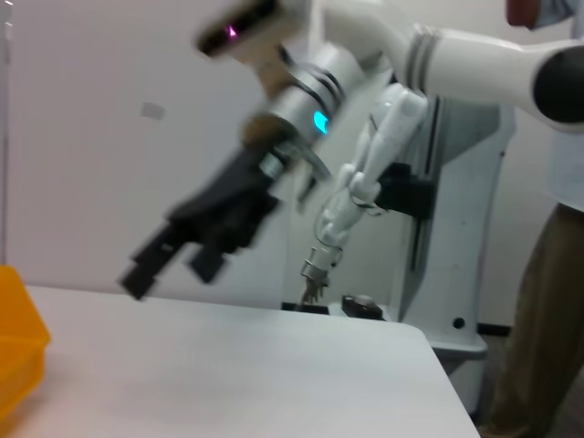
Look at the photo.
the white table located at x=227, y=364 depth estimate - 607 millimetres
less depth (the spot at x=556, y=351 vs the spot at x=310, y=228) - The spot at x=556, y=351
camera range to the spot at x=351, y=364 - 636 millimetres
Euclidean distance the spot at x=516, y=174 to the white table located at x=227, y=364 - 2449 millimetres
